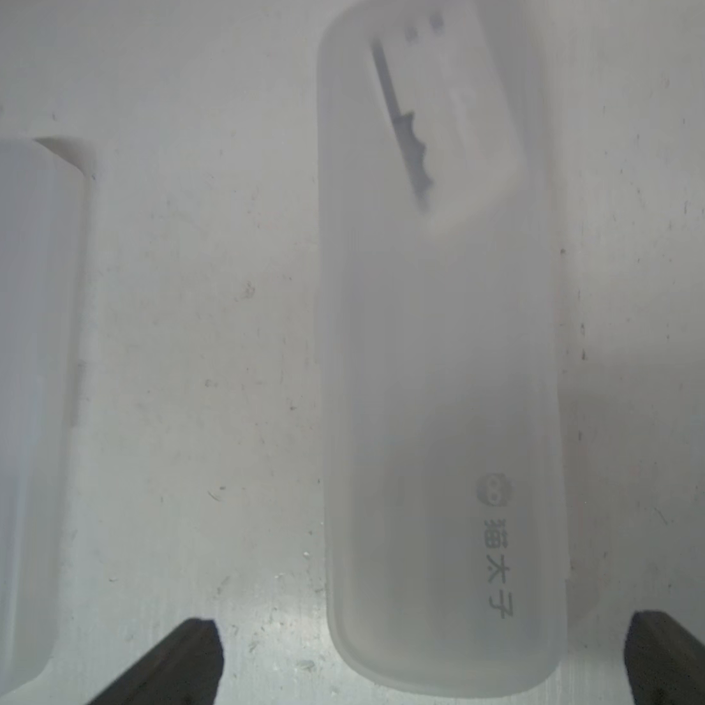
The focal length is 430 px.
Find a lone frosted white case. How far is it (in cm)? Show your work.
Position in the image: (441, 385)
Edge pixels: (318, 345), (557, 339)
Apparent span = √((557 - 318)² + (345 - 339)²) = 239 px
True span ≈ 8.3 cm
Depth = focal length · true span / apparent span = 430 · 8.3 / 239 = 14.9 cm
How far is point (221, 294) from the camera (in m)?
0.17
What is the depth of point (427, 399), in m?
0.15
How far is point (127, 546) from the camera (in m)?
0.17
